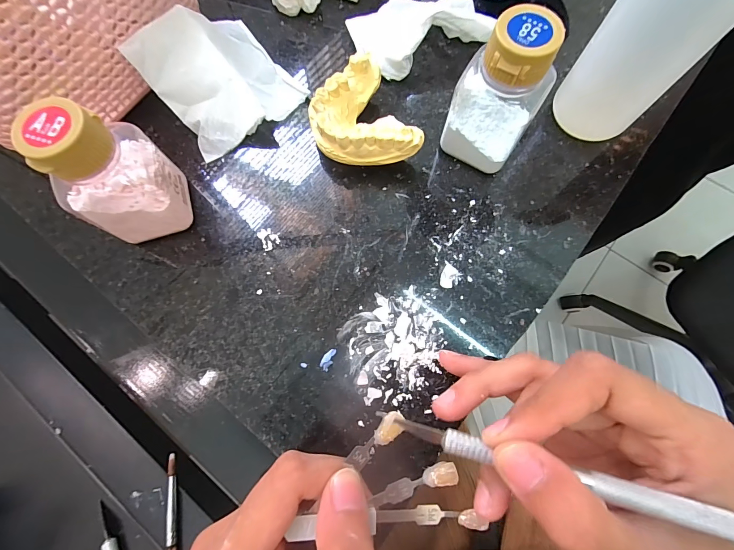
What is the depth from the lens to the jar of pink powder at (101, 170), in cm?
16.1
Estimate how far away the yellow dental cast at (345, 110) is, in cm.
19.7
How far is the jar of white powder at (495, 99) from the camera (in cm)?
17.2
